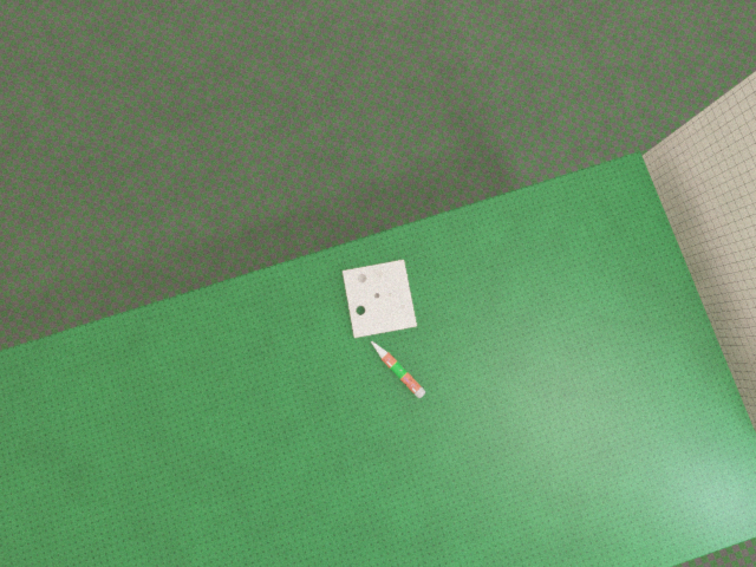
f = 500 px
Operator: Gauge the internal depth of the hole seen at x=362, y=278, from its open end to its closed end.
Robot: 0.8 cm
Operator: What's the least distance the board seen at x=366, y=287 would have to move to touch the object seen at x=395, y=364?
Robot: 0.9 cm
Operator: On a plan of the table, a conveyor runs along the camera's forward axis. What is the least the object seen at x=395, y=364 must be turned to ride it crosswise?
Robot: 46 degrees
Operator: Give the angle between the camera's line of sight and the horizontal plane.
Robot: 82 degrees
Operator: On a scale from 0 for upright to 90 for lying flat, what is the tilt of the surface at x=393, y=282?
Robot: 90 degrees
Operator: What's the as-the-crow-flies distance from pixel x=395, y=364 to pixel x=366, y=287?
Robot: 11.7 cm
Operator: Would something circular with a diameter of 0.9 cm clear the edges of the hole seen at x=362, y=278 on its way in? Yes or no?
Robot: yes
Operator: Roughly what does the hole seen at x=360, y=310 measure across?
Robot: 1.5 cm
